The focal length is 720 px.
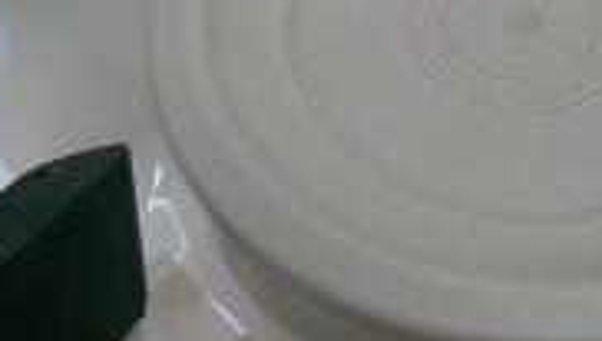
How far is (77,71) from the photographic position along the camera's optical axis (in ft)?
0.485

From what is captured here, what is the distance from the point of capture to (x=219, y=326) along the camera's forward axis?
0.153 m

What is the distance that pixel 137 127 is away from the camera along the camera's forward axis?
16.8 centimetres

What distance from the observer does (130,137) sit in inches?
6.62

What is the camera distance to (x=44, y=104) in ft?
0.467

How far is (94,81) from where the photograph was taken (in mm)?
152

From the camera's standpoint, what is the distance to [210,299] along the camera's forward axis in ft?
0.514

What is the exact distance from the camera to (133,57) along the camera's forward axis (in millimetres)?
158

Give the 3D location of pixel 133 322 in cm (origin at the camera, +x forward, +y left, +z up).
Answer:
(9.4, 2.0, -1.9)

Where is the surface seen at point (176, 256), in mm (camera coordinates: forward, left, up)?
(163, 26, -18)

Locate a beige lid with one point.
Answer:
(527, 51)
